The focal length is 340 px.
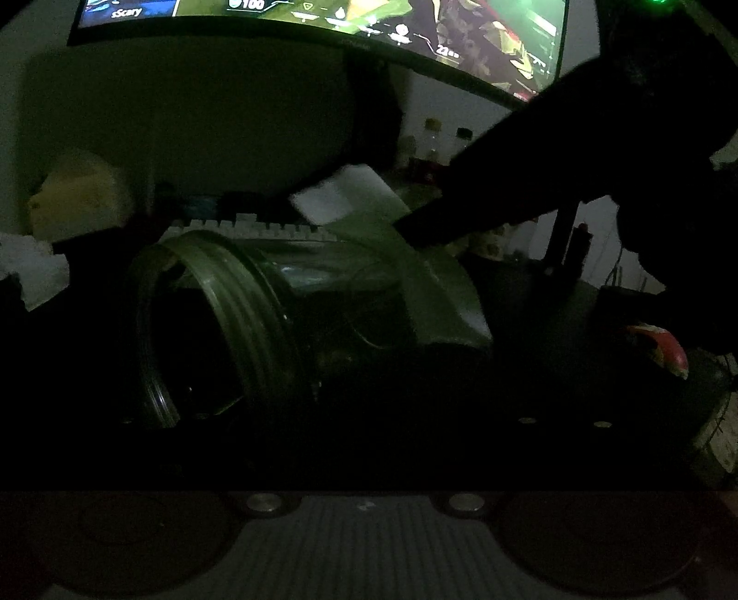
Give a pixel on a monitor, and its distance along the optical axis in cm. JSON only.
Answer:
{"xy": [322, 18], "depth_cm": 24.8}

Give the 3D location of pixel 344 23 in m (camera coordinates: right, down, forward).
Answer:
(-0.022, -0.290, 0.258)

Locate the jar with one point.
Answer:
(258, 314)

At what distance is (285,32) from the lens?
0.811 ft

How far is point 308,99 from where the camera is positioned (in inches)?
19.41

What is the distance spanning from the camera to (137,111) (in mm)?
402

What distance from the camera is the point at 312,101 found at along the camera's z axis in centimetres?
49.6

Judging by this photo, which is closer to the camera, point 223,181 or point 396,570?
point 396,570

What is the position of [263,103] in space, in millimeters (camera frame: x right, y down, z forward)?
(-169, -337, 473)

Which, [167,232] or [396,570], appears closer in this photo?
[396,570]

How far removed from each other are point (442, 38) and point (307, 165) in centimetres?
31.9

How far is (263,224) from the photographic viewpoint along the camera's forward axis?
0.404m

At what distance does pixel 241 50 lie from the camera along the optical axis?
415 millimetres

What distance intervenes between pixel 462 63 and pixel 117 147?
539mm

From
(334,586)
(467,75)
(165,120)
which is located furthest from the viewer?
(165,120)

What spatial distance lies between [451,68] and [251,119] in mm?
331

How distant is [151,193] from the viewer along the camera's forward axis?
1.551 feet

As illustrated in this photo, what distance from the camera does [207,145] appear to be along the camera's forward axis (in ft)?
1.554

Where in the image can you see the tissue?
(415,258)

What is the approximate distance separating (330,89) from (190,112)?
237 mm
